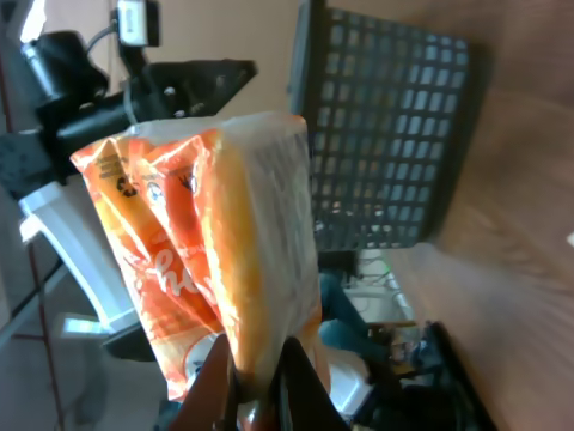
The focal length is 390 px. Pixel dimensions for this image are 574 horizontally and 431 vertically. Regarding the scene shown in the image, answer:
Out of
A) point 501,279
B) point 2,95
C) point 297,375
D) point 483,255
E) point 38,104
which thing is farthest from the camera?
point 2,95

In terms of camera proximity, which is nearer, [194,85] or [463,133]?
[194,85]

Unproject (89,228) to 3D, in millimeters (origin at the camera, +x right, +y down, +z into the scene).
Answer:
(-227, 14, 434)

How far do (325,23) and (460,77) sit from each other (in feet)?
0.705

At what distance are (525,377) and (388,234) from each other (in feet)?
0.948

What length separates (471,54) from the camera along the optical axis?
607mm

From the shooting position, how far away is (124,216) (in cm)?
9.2

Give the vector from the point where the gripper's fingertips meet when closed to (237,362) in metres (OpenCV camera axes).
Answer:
(-0.005, -0.007, -0.021)

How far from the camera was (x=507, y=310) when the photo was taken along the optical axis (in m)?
0.466

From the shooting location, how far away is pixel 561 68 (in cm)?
42.5

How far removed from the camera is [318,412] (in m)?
0.064

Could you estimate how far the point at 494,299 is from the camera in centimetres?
49.2

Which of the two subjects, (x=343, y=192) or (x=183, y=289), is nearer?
(x=183, y=289)

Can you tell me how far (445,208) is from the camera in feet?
2.096

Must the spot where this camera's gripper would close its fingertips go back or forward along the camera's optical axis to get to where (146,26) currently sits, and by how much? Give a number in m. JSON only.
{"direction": "forward", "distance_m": 0.269}

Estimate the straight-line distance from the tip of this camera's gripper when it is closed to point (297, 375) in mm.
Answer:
27

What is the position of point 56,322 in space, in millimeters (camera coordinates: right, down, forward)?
(-2415, 1122, 3941)

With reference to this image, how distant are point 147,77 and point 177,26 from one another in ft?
2.373

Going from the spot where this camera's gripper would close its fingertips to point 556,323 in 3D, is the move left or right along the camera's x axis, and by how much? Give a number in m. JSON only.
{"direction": "right", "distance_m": 0.272}

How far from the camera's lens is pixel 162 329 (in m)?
0.098

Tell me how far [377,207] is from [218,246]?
23.13 inches

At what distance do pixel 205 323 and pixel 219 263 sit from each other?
3.0cm

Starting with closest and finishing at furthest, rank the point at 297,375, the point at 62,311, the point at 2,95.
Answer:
the point at 297,375 < the point at 2,95 < the point at 62,311

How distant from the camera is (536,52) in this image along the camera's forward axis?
0.466 meters

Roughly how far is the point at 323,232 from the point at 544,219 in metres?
0.310

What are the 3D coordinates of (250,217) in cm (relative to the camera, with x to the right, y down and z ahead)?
(-0.7, 0.0, 7.0)

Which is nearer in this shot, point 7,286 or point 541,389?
point 541,389
